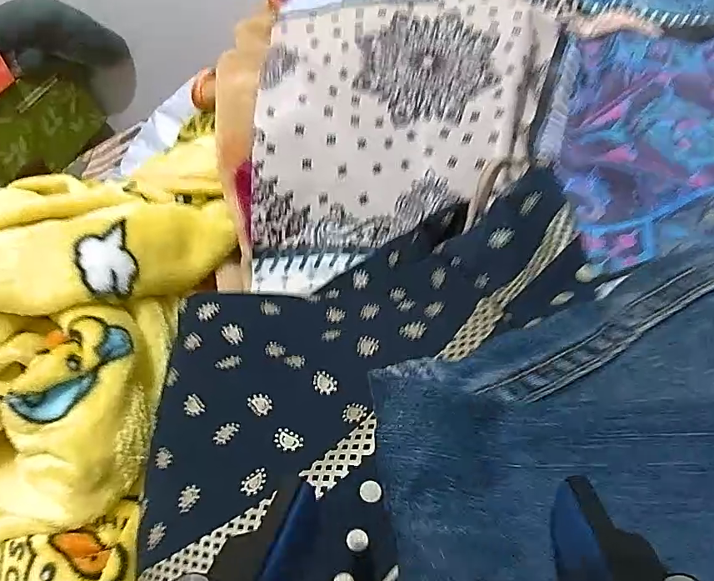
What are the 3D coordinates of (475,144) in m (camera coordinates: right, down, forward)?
(0.073, -0.095, 0.313)

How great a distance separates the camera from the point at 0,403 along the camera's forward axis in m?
0.225

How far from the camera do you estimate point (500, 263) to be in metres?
0.222

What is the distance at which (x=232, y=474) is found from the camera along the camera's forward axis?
0.189 meters

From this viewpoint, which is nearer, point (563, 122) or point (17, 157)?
point (563, 122)

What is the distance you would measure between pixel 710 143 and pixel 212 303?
299 millimetres

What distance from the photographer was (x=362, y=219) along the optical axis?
1.051ft

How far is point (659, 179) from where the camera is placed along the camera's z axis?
0.743 ft

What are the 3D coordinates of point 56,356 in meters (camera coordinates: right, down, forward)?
(-0.151, 0.027, 0.221)

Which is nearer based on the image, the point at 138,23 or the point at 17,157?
the point at 17,157

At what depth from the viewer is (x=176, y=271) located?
0.967 feet

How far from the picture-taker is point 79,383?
218mm

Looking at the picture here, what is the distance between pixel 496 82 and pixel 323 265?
16.9cm

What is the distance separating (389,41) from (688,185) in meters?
0.224

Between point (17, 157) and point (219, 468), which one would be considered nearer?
point (219, 468)

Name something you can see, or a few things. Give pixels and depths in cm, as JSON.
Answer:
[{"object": "yellow blanket", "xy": [18, 356], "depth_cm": 23.1}]

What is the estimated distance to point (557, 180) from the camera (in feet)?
0.765

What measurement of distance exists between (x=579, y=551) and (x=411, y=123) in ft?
0.952
